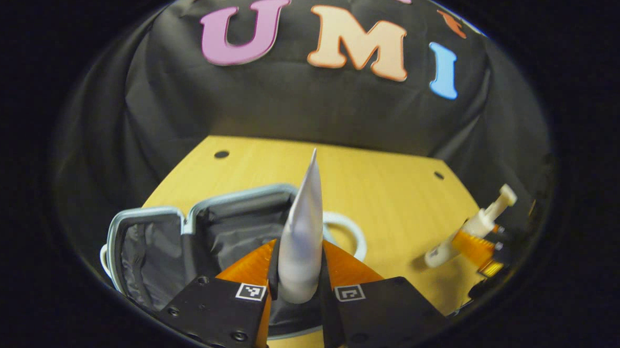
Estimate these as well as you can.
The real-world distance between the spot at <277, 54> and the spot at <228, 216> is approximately 20.3in.
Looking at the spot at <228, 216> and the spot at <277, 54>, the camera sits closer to the spot at <228, 216>.
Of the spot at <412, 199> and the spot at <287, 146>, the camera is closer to the spot at <412, 199>.
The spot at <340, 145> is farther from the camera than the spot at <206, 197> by 10.7in.
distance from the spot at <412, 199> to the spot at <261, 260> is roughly 18.9in
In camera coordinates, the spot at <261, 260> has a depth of 3.8in.
